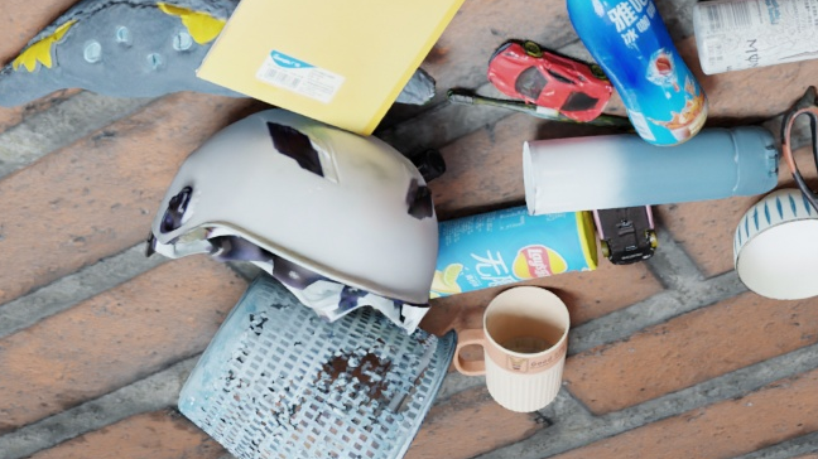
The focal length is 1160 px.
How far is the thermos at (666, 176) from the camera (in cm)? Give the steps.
Edges: (523, 179), (778, 158)
Actual span across the view: about 21.8 cm
Span in the image = sqrt((778 - 523)^2 + (179 - 158)^2) = 256 px
Depth = focal length * actual span / span in the image = 1160 * 21.8 / 256 = 98.8 cm
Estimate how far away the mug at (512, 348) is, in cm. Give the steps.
Edges: (515, 286), (516, 412)
Actual span across the view: about 12.7 cm
Span in the image = sqrt((516 - 515)^2 + (412 - 286)^2) = 126 px
Depth = focal length * actual span / span in the image = 1160 * 12.7 / 126 = 116.9 cm
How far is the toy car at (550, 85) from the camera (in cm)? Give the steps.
Edges: (491, 56), (608, 103)
Actual span across the view: about 10.4 cm
Span in the image = sqrt((608 - 491)^2 + (103 - 56)^2) = 126 px
Depth = focal length * actual span / span in the image = 1160 * 10.4 / 126 = 95.7 cm
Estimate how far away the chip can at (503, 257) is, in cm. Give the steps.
Edges: (436, 263), (596, 232)
Actual span across the view: about 15.0 cm
Span in the image = sqrt((596 - 436)^2 + (263 - 232)^2) = 163 px
Depth = focal length * actual span / span in the image = 1160 * 15.0 / 163 = 106.7 cm
